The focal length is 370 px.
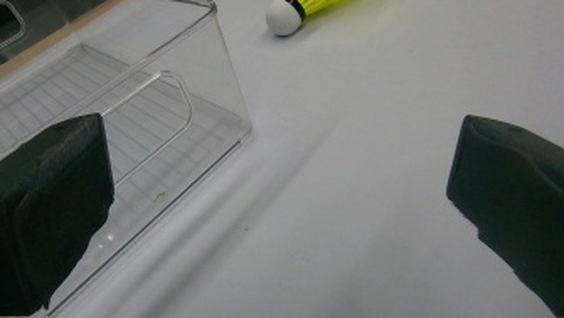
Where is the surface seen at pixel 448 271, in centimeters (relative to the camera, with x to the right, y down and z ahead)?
(6.2, 4.2, 14.3)

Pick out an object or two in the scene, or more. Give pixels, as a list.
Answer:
- clear plastic bin (66,101)

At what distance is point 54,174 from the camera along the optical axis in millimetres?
67

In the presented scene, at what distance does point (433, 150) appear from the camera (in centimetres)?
18.2

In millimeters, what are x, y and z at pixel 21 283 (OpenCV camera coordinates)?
(-45, 21, 60)

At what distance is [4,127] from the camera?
27.5 cm

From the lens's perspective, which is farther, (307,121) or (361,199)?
(307,121)

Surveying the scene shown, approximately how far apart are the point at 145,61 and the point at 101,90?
2.0cm

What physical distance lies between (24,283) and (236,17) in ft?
0.987

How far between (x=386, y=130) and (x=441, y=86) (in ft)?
0.149

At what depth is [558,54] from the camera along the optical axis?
0.211 meters

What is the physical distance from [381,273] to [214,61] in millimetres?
115

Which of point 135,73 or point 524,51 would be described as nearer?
point 135,73

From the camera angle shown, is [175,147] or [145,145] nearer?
[175,147]

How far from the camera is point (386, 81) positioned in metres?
0.223

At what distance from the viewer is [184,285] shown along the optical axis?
0.158m

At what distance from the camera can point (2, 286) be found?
60mm

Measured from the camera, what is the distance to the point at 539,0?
248 mm
